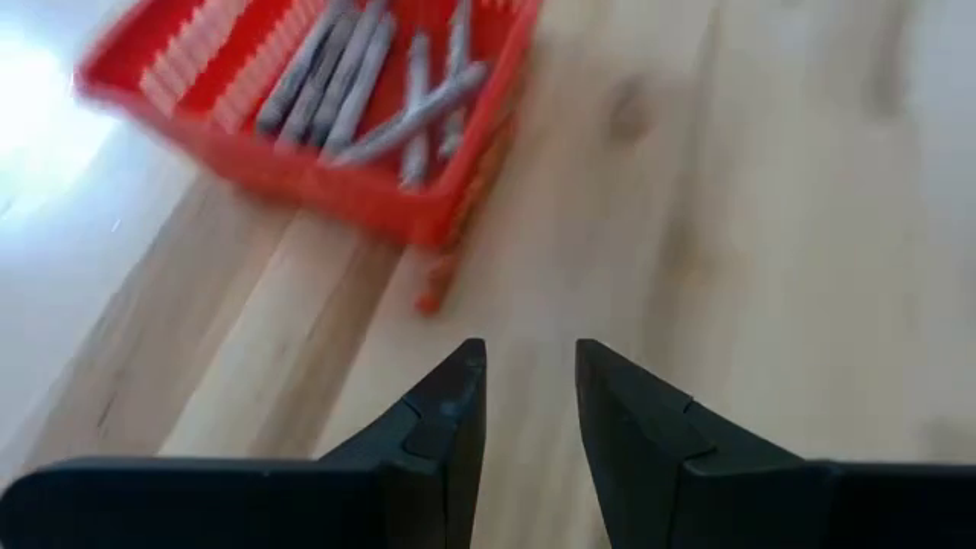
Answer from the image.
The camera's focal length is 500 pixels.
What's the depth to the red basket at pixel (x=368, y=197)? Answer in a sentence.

Relative to the camera, the red basket sits at a depth of 138 millimeters.

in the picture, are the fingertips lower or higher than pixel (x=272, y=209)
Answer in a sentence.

The fingertips are lower in the picture.

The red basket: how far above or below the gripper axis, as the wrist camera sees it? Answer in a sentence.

In the wrist view, the vertical jog that puts the tool tip in line with the red basket is 30 millimeters up.

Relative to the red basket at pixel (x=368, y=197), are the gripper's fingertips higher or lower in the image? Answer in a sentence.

In the image, the gripper's fingertips appear lower than the red basket at pixel (x=368, y=197).

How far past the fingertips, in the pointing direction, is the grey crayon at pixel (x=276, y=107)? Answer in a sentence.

Measured along the approach axis, the fingertips are short of the grey crayon at pixel (x=276, y=107) by 107 millimeters.

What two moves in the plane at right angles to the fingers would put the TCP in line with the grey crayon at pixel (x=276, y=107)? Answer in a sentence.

For a straight-on approach to the grey crayon at pixel (x=276, y=107), shift the end effector 95 millimeters to the left and 53 millimeters up.

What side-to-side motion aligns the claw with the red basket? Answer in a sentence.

The lateral shift required before the jaws line up with the red basket is 45 millimeters to the left.

